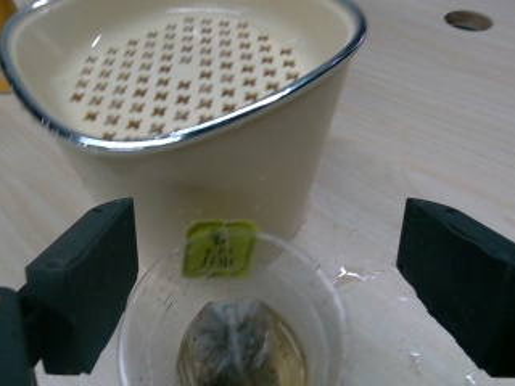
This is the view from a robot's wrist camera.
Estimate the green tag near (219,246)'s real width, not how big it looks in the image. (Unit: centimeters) 2.6cm
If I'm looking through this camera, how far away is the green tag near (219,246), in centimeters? 13.3cm
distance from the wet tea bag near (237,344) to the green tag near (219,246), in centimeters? 4.5cm
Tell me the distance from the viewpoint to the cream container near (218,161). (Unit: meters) 0.128m
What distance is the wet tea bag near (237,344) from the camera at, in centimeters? 14.6cm
